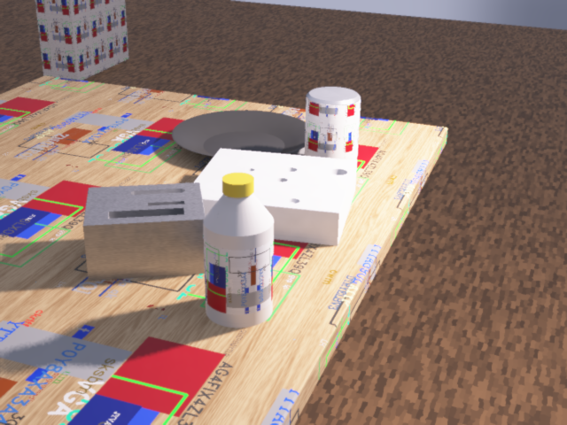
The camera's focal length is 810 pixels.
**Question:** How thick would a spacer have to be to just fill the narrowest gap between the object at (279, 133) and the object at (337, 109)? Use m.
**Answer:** 0.004

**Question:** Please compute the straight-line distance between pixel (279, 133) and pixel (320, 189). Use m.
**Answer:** 0.304

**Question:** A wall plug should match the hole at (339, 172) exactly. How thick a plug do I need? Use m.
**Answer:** 0.022

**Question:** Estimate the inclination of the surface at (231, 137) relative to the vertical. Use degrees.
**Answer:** 90

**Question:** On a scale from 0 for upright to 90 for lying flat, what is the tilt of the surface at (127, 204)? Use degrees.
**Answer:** 90

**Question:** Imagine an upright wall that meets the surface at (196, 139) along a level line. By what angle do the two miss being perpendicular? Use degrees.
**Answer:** 22

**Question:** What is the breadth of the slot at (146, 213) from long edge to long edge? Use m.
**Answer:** 0.017

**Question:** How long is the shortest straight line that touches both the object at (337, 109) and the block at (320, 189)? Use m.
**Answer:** 0.030

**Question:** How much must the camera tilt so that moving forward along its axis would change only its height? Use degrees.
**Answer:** 65

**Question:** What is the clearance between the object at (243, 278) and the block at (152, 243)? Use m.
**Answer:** 0.048

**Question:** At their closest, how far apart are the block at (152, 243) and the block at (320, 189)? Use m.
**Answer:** 0.004

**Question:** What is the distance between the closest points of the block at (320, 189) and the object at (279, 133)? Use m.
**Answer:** 0.013

